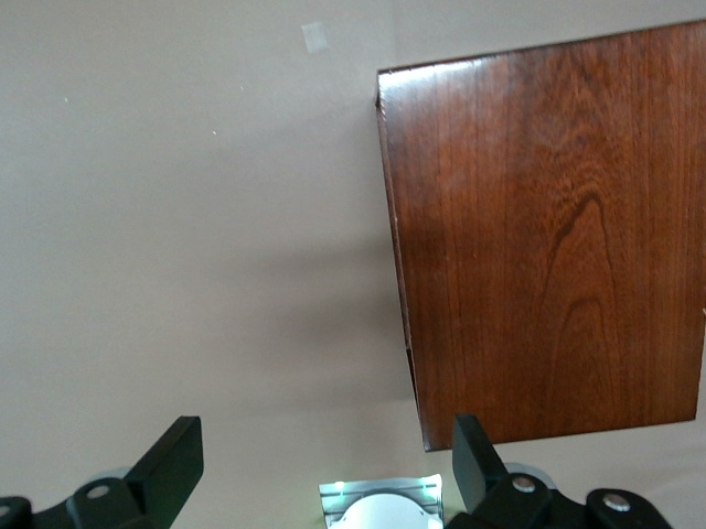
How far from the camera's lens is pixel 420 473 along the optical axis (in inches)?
26.62

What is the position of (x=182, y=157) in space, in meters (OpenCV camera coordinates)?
(-0.221, -0.143, 0.541)

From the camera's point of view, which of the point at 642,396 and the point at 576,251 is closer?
the point at 576,251

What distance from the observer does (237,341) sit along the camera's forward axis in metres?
0.613

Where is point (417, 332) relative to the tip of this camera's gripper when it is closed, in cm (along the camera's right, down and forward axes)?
(6.4, -0.7, 21.3)

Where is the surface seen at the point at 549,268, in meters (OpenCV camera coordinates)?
(0.163, -0.001, 0.359)

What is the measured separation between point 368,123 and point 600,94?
0.272 meters

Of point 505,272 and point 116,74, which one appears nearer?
point 505,272

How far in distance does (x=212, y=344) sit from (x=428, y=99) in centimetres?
45.8

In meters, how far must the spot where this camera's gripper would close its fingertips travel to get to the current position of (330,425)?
0.520

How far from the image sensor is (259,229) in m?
0.567

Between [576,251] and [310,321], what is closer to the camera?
[576,251]

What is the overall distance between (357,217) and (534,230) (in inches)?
10.15

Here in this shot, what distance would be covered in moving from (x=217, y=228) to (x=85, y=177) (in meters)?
0.180

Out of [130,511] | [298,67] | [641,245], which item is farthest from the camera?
[298,67]

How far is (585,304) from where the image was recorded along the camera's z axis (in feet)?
1.207

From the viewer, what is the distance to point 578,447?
0.654 metres

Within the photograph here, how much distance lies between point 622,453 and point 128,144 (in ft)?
2.751

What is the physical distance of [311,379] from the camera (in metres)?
0.629

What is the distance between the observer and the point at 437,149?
33.3 cm

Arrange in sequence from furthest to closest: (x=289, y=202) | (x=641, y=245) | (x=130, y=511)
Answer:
(x=289, y=202) → (x=641, y=245) → (x=130, y=511)

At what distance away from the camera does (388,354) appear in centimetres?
61.5

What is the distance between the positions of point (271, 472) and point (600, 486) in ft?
1.720

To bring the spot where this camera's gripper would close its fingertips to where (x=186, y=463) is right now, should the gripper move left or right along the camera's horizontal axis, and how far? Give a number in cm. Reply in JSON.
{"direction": "left", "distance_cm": 4.5}

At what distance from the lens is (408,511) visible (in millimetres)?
648

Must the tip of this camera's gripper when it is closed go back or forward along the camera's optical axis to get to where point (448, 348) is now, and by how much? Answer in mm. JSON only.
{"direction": "forward", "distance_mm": 217}

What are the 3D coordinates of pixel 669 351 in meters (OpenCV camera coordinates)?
(0.280, 0.073, 0.380)
